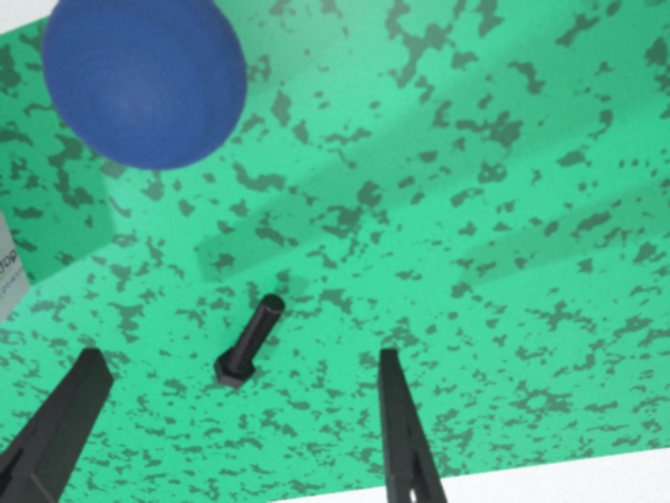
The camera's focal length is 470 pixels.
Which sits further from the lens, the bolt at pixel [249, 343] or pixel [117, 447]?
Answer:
pixel [117, 447]
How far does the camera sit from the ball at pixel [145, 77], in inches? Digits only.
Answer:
3.0
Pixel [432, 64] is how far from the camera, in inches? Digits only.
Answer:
4.2
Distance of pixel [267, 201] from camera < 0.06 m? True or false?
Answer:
False.
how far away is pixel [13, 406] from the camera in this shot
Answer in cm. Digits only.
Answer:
19.0
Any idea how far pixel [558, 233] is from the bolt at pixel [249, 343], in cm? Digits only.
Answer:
9.9
